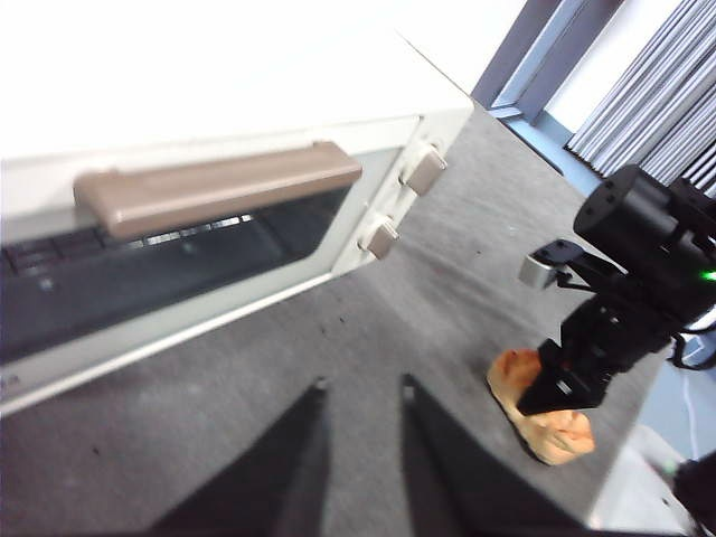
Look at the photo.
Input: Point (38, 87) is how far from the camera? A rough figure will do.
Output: 0.19 meters from the camera.
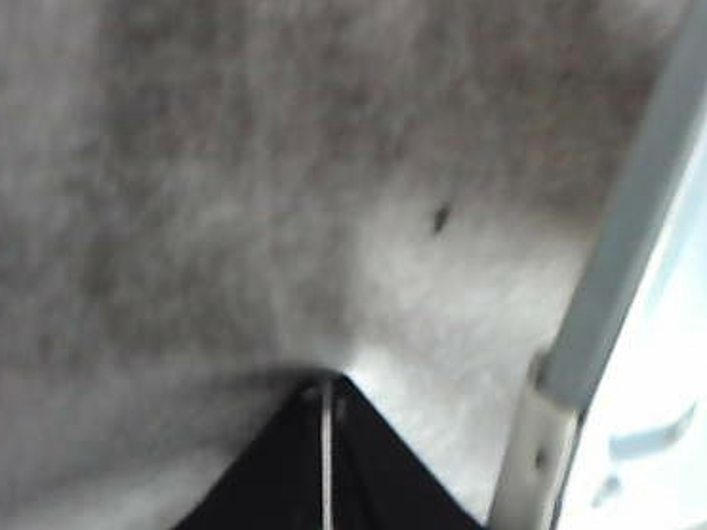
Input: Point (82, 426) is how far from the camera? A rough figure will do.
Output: 0.10 meters from the camera.
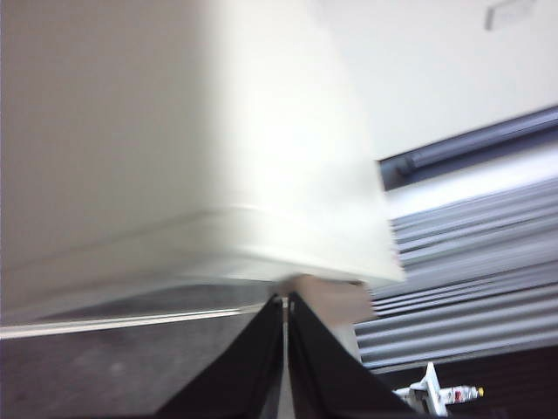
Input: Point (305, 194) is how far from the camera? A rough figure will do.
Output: 0.15 meters from the camera.
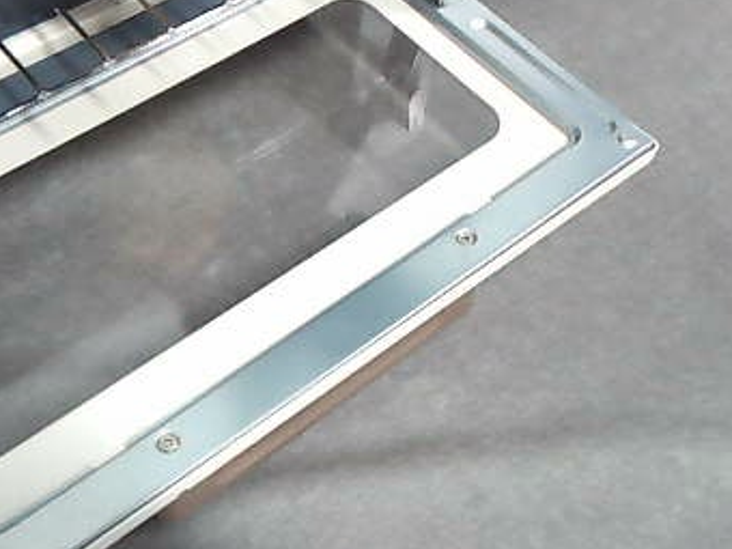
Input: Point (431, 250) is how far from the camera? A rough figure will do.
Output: 0.32 meters from the camera.
